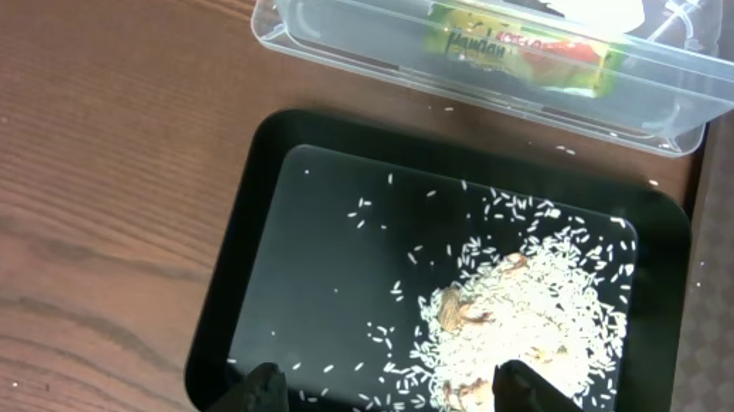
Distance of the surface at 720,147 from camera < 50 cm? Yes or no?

Yes.

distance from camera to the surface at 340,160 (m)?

Roughly 0.320 m from the viewpoint.

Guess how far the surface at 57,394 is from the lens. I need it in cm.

Depth: 29.6 cm.

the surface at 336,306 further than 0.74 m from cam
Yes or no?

No.

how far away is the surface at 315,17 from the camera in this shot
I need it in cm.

That's 30.1 cm.

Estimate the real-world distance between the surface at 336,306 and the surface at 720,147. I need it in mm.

Around 289 mm.

